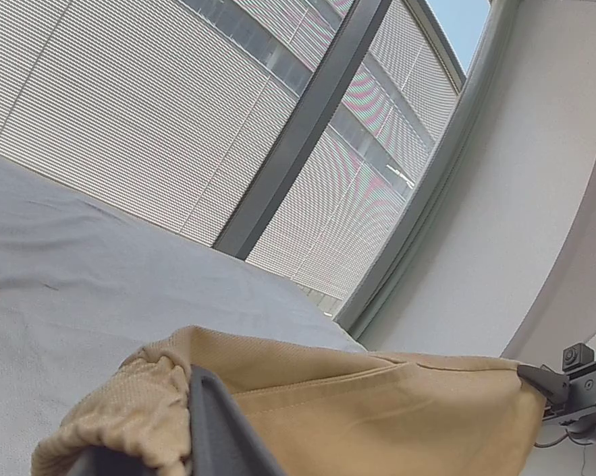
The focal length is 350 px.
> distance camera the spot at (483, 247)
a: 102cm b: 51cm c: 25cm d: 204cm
d
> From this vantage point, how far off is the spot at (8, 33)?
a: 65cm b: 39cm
a
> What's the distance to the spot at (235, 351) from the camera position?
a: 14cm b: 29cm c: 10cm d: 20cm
c
